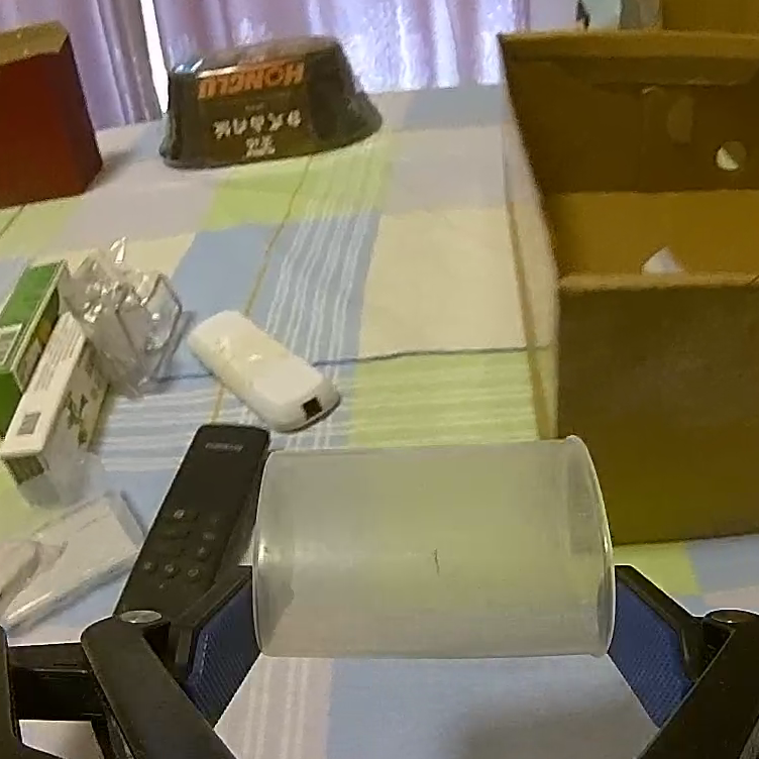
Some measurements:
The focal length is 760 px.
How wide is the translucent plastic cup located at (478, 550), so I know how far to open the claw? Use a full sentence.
The real width of the translucent plastic cup located at (478, 550) is roughly 0.039 m.
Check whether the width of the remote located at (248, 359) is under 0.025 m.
nope
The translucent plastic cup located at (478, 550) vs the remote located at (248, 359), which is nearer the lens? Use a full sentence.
Depth-wise, of the translucent plastic cup located at (478, 550) and the remote located at (248, 359), the nearer is the translucent plastic cup.
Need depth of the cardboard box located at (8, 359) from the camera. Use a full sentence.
Measured from the camera, the cardboard box located at (8, 359) is 0.358 m away.
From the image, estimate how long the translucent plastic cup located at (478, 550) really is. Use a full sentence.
The longest visible dimension of the translucent plastic cup located at (478, 550) is 0.063 m.
